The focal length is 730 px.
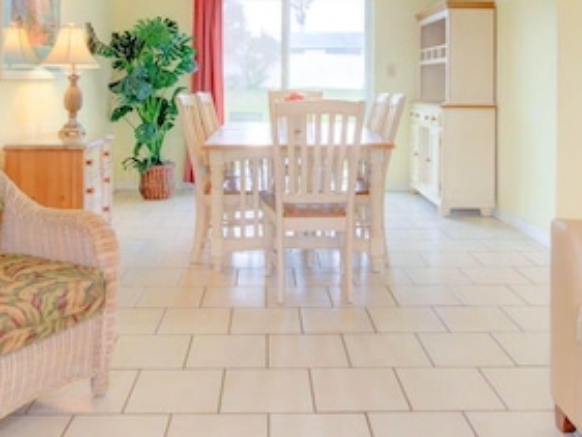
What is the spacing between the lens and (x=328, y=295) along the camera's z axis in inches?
145

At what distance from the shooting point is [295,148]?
11.5 feet

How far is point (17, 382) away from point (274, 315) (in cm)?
137

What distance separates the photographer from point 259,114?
23.4 feet

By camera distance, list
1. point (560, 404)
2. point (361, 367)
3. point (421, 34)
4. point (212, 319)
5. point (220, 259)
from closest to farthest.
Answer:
1. point (560, 404)
2. point (361, 367)
3. point (212, 319)
4. point (220, 259)
5. point (421, 34)

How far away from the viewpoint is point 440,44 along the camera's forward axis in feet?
20.9

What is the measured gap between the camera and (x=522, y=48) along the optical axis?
5.06 metres

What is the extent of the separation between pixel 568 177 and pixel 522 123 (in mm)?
807

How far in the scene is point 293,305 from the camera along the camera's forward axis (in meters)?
3.51

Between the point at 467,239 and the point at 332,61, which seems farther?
the point at 332,61

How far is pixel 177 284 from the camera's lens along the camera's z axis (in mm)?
3861

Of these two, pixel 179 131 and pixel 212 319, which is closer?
pixel 212 319

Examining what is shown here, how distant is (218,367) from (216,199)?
139 cm

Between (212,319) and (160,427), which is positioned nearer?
(160,427)

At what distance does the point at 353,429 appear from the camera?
2286mm

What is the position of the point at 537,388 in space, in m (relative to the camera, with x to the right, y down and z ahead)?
(0.85, 0.58, 2.57)

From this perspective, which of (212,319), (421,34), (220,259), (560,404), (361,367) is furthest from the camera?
(421,34)

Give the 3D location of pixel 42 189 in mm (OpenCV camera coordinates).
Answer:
(-1329, -164, 3933)

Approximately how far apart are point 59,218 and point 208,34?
4.58 m

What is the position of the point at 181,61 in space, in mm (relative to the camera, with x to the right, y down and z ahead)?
(-993, -1433, 6493)

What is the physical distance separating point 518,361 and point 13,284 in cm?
181

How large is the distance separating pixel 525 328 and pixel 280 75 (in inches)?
177

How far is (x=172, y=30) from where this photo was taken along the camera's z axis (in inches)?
255
